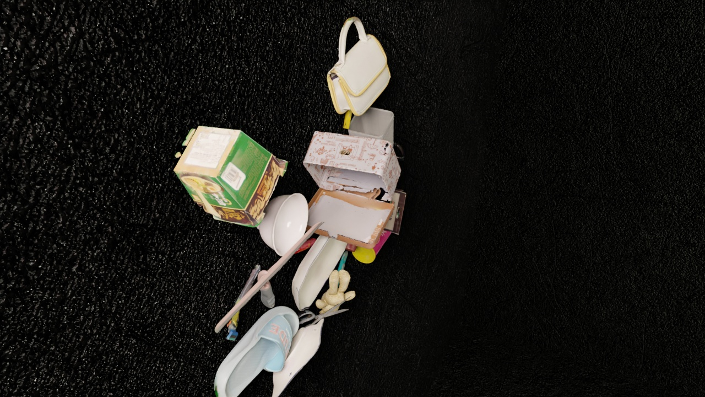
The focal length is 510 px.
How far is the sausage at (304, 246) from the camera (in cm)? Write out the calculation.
Endpoints: (296, 253), (313, 237)
Actual size ≈ 5.0 cm
Size in pixels = √((313 − 296)² + (253 − 237)²) = 23 px
Depth = focal length × actual size ÷ size in pixels = 510 × 5.0 ÷ 23 = 110.9 cm
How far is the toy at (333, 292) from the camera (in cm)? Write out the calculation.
Endpoints: (346, 270), (320, 314)
Actual size ≈ 12.3 cm
Size in pixels = √((346 − 320)² + (314 − 270)²) = 51 px
Depth = focal length × actual size ÷ size in pixels = 510 × 12.3 ÷ 51 = 123.0 cm
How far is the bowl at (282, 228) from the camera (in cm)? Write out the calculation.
Endpoints: (263, 241), (305, 198)
Actual size ≈ 11.0 cm
Size in pixels = √((305 − 263)² + (241 − 198)²) = 60 px
Depth = focal length × actual size ÷ size in pixels = 510 × 11.0 ÷ 60 = 93.5 cm
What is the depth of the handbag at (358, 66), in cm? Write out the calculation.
Endpoints: (362, 25), (336, 111)
Actual size ≈ 19.3 cm
Size in pixels = √((362 − 336)² + (111 − 25)²) = 90 px
Depth = focal length × actual size ÷ size in pixels = 510 × 19.3 ÷ 90 = 109.4 cm
